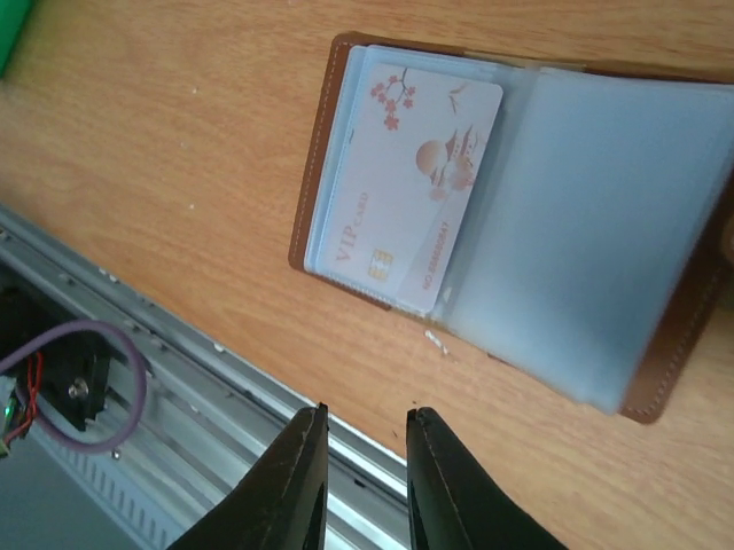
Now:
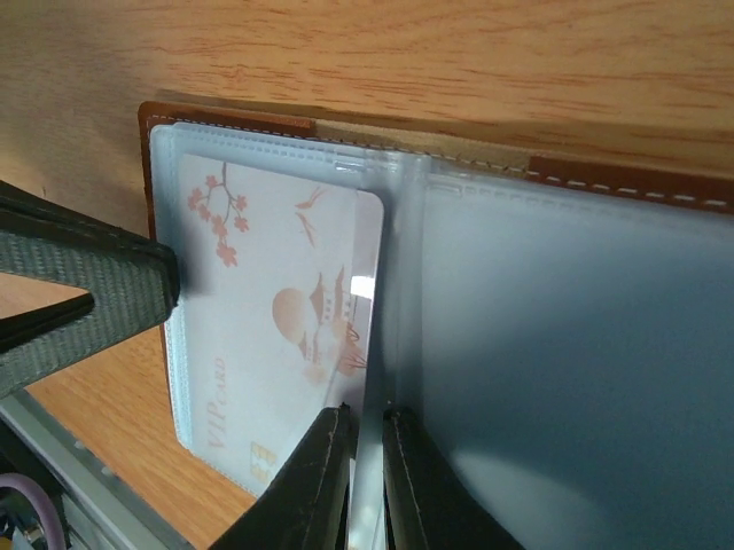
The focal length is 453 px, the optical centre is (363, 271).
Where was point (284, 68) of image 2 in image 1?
[441, 18]
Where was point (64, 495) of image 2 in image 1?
[113, 359]
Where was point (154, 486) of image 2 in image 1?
[232, 324]
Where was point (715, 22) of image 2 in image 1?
[657, 18]
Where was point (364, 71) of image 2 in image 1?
[490, 24]
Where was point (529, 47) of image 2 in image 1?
[579, 21]
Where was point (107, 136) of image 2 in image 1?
[281, 51]
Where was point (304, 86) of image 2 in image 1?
[451, 29]
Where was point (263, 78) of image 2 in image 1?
[424, 23]
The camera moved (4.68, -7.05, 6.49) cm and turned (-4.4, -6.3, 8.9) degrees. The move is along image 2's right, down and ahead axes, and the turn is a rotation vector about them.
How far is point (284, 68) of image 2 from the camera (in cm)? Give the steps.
In image 1: (441, 18)
Lens distortion: small
Without the rotation = (441, 18) rotated by (4.4, 6.3, -8.9) degrees = (452, -50)
Disparity in x = 452 - 284 = 168 px
Pixels from centre = 452 - 363 = 89 px
Depth = (focal length * move right - pixels from centre * move ahead) / disparity = (453 * 4.68 - 89 * 6.49) / 168 = (2120.04 - 577.61) / 168 = 1542.43 / 168 = 9.2 cm
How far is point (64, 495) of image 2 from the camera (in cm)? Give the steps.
In image 1: (113, 359)
Lens distortion: small
Without the rotation = (113, 359) rotated by (4.4, 6.3, -8.9) degrees = (190, 351)
Disparity in y = 351 - 495 = -144 px
Pixels from centre = 351 - 271 = 80 px
Depth = (focal length * move down - pixels from centre * move ahead) / disparity = (453 * (-7.05) - 80 * 6.49) / (-144) = (-3193.65 - 519.2) / (-144) = -3712.85 / (-144) = 25.8 cm
